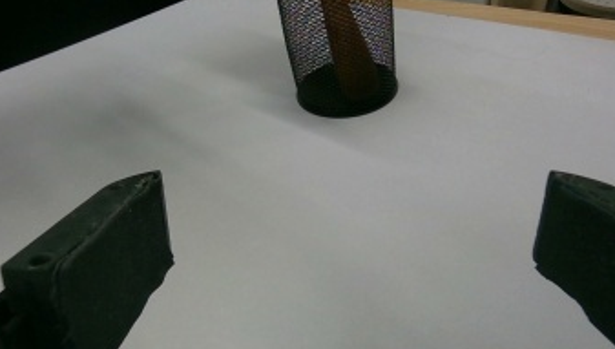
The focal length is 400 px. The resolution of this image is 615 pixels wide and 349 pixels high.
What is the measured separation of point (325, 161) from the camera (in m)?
0.264

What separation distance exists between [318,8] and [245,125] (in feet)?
0.356

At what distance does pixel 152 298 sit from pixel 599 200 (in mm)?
193

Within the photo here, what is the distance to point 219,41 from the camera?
0.458 m

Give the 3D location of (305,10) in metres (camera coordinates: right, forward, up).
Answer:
(-0.001, 0.250, 0.105)

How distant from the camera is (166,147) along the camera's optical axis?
30.6cm

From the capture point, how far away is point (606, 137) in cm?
23.7

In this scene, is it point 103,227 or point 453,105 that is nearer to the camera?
point 103,227

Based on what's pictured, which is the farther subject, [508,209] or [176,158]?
[176,158]

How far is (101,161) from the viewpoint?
30.6cm

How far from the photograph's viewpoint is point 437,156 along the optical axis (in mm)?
249

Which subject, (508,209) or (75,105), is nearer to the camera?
(508,209)

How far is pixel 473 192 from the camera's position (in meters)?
0.222

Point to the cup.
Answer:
(340, 42)

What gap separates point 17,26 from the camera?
82.9 centimetres

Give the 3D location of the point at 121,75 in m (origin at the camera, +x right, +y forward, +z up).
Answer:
(-0.201, 0.427, 0.107)

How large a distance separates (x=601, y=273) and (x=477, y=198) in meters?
0.148
